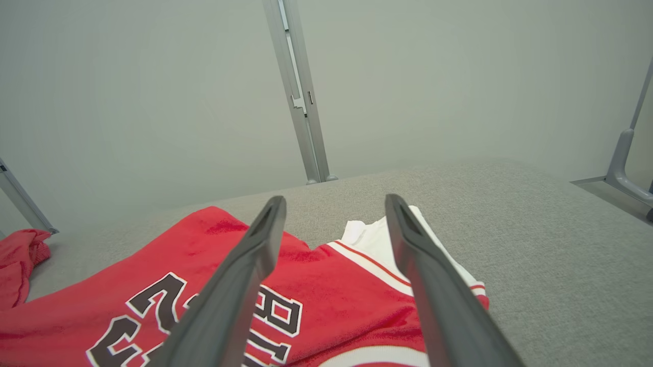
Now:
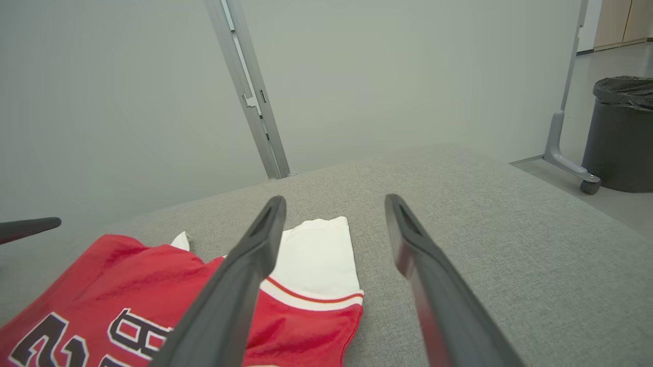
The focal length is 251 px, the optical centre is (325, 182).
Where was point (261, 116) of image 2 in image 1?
[306, 118]
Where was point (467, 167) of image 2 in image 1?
[533, 187]
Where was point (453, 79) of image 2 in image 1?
[512, 88]
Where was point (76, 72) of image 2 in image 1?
[139, 67]
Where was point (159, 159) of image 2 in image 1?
[207, 153]
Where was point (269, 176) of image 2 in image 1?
[309, 178]
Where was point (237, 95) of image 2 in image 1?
[285, 95]
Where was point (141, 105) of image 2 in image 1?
[195, 101]
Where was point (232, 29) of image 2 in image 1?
[286, 29]
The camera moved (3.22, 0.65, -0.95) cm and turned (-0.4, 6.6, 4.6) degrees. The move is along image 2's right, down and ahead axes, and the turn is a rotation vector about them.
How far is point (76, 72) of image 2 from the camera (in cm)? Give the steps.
Same point in image 1: (139, 67)
Lens distortion: too large to triangulate
Depth ~ 59.3 cm
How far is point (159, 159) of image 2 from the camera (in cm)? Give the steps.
Same point in image 1: (207, 153)
Lens distortion: small
Without the rotation = (207, 153) rotated by (0.4, -6.6, -4.6) degrees = (167, 161)
Parallax in x = 167 - 159 = 8 px, too small to triangulate
Depth ~ 72.2 cm
